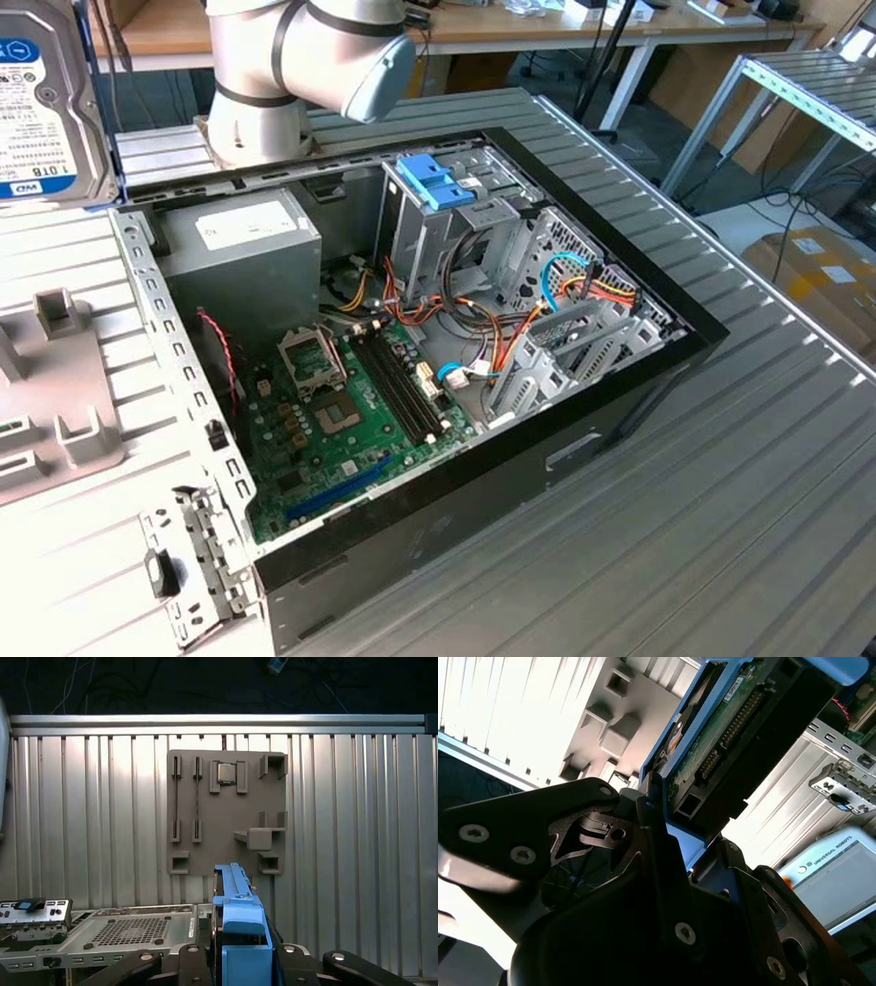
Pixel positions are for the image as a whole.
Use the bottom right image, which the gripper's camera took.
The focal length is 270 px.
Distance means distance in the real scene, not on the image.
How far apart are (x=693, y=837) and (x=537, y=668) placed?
422mm

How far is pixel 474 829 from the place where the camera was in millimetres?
68

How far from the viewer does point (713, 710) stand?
0.447 feet

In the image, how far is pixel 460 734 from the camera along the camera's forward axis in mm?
474

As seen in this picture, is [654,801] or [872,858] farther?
[872,858]

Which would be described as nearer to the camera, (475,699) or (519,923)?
(519,923)

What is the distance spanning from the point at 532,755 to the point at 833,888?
0.649 meters

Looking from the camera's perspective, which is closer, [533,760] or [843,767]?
[843,767]

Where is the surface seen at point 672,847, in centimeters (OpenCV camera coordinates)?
(0.6, 0.9, 9.5)

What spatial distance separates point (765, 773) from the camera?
0.388ft

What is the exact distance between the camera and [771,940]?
8.1 cm

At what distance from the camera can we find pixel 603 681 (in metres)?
0.408

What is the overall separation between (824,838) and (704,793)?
475 millimetres

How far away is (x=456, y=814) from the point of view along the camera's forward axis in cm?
6.9

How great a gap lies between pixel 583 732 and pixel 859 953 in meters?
2.441

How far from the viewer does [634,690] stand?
1.351ft

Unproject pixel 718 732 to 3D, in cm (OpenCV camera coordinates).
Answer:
(2.8, -3.9, 12.0)
